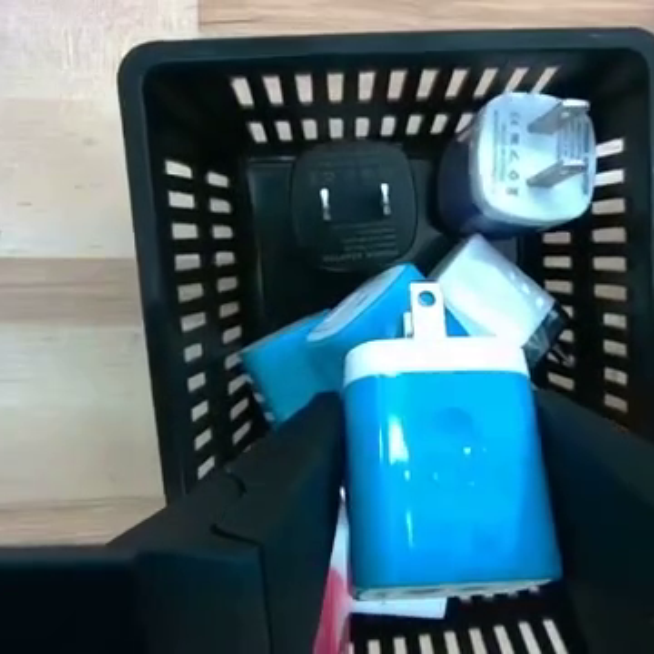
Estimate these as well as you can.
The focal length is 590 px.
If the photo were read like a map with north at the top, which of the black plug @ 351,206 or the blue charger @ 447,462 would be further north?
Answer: the black plug
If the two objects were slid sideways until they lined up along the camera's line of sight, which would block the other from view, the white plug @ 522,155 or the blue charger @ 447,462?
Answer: the blue charger
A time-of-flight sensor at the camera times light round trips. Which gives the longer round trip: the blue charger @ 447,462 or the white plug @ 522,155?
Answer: the white plug
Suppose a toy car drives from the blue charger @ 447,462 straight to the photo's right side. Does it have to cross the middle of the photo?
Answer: no
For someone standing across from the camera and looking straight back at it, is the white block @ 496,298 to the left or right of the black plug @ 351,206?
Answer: left
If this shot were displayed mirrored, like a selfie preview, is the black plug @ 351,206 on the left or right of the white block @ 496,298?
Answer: right
